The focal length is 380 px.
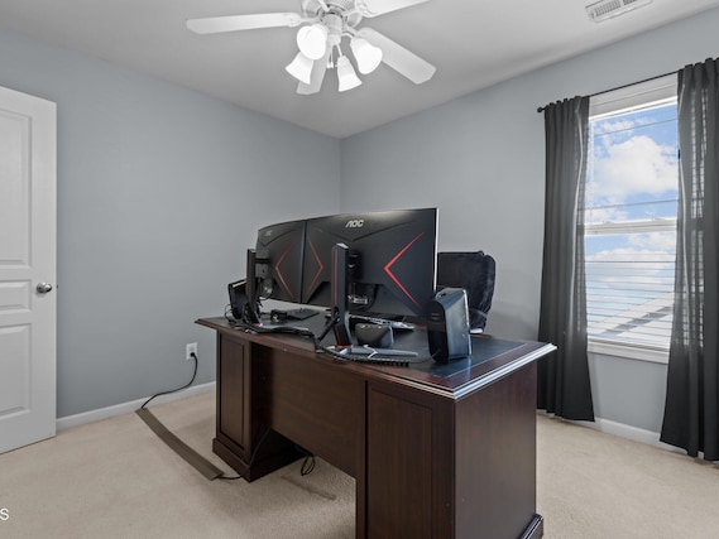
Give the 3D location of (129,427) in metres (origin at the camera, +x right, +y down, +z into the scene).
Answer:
(-1.54, 1.06, 2.58)

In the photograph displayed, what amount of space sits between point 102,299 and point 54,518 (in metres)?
1.48

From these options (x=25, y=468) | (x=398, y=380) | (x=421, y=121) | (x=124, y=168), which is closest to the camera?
(x=398, y=380)

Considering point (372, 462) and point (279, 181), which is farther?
point (279, 181)

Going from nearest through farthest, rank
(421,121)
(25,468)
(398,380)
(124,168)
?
(398,380) < (25,468) < (124,168) < (421,121)

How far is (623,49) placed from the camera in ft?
7.76

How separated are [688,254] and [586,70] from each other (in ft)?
4.56

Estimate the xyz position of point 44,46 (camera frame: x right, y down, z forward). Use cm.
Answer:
(-203, -145, 251)

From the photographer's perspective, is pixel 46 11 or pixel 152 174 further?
pixel 152 174

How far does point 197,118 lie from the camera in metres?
3.19

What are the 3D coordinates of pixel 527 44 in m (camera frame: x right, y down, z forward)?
(1.10, -1.48, 2.44)

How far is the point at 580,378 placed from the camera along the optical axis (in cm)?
246

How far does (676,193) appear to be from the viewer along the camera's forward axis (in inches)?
85.9

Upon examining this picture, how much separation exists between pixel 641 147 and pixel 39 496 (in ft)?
12.5

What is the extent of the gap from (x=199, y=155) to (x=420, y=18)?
6.70ft

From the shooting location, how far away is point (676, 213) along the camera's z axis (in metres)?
2.18

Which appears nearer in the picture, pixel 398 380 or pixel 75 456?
pixel 398 380

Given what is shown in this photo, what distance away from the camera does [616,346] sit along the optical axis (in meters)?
2.38

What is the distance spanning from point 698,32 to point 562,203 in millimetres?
1144

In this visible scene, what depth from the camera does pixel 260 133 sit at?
3.61 meters

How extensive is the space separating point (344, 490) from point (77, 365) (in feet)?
6.79

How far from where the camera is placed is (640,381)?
7.52 ft

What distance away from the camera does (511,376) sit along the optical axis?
4.28ft
